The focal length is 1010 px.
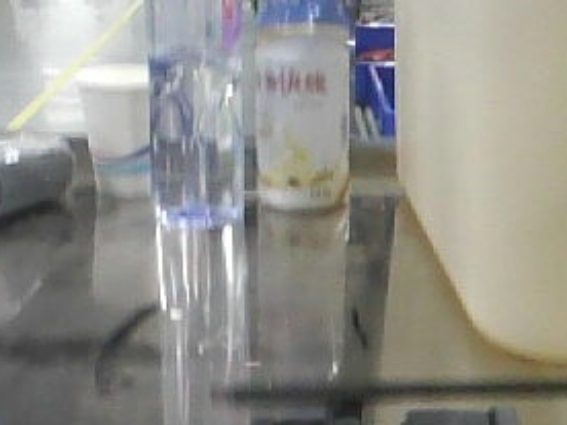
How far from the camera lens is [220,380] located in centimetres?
47.5

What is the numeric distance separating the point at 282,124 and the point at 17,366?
27.4 centimetres

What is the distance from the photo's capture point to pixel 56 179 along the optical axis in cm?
70.5

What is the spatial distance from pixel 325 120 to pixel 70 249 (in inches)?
7.45

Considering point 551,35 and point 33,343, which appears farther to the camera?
point 33,343

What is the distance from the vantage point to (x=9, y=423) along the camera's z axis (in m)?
0.439

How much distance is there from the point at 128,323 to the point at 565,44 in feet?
0.869

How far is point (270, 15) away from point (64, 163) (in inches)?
6.85

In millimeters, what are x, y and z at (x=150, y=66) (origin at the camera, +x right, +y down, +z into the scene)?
(-81, -90, 642)

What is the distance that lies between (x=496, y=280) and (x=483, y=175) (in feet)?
0.168

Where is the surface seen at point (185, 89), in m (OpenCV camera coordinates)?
(-0.059, -0.075, 0.631)

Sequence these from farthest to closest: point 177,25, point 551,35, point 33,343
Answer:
point 177,25
point 33,343
point 551,35

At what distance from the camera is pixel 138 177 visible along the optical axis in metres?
0.722

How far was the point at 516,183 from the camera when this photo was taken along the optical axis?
0.450 m

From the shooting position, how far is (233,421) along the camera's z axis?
0.440 m

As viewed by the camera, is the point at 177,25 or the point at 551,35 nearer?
the point at 551,35

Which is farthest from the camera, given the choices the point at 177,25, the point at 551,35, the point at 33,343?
the point at 177,25

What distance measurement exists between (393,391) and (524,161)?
4.74 inches

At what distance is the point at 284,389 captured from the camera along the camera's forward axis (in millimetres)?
464

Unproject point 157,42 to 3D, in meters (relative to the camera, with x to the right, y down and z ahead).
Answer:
(-0.076, -0.104, 0.630)

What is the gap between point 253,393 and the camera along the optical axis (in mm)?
463

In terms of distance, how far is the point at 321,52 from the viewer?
673 millimetres

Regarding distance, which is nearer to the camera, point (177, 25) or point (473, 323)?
point (473, 323)
